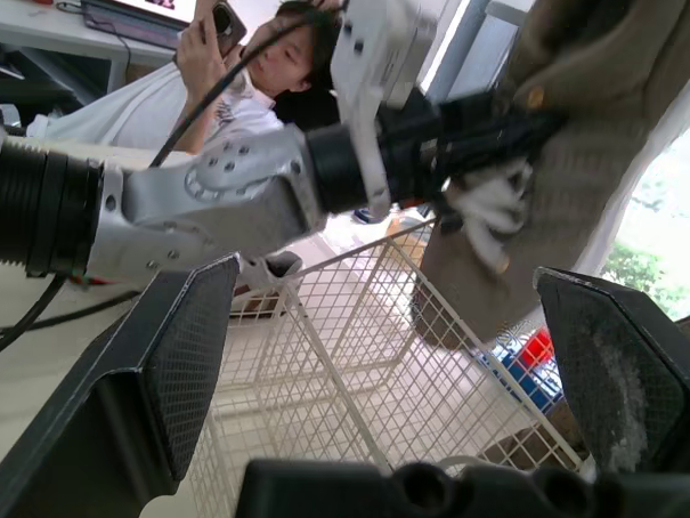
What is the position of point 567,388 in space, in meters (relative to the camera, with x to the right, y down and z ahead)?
(0.045, 0.026, 0.087)

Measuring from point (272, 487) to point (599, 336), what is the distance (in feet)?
0.20

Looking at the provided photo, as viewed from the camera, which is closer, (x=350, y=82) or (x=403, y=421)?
(x=350, y=82)

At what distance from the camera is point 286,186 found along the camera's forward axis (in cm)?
21.4

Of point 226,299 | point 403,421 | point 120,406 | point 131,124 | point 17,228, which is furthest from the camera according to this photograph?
point 131,124

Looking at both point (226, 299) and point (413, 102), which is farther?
point (413, 102)

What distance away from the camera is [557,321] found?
0.302ft

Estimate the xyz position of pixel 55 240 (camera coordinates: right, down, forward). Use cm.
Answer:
(-13.0, -0.8, 19.9)

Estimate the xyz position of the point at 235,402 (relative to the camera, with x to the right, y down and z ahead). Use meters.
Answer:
(-0.091, 0.119, 0.365)

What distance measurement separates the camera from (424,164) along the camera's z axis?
0.22 m

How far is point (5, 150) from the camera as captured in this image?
0.621 ft

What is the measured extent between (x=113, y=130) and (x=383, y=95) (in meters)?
0.84

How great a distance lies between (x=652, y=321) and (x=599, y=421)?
0.064ft

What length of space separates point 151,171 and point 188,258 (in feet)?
0.15

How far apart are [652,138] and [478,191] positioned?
8.0 centimetres

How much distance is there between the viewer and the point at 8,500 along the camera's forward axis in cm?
4.7

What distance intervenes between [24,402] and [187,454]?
30.6cm

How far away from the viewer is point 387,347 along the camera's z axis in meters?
0.45

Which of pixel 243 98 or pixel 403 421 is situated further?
pixel 243 98

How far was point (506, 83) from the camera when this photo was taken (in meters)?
0.22

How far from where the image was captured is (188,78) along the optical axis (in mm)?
817

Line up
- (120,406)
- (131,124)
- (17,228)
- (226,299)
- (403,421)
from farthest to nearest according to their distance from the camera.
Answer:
1. (131,124)
2. (403,421)
3. (17,228)
4. (226,299)
5. (120,406)

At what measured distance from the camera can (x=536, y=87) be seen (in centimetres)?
20.7
